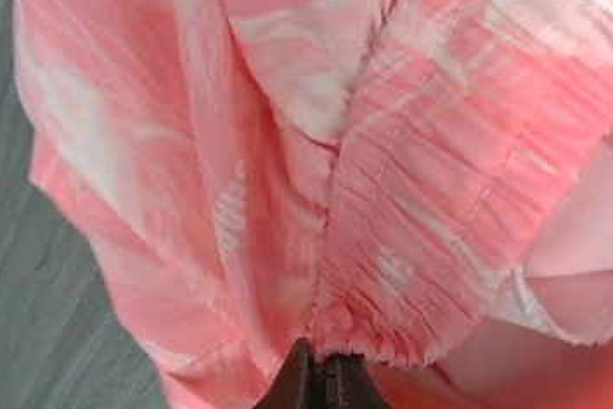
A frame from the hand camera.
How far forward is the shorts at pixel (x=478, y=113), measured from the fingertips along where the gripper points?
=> approx. 0.3 inches
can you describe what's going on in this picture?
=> a dark gripper at the bottom edge is at the gathered, stitched band of a pink and white patterned piece of clothing. the fabric is crumpled and fills most of the view. a grey, wood-grain-looking surface shows on the left.
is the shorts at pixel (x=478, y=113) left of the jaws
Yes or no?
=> no
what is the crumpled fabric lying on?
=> a grey surface with a wood-like grain
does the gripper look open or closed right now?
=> closed, or nearly so
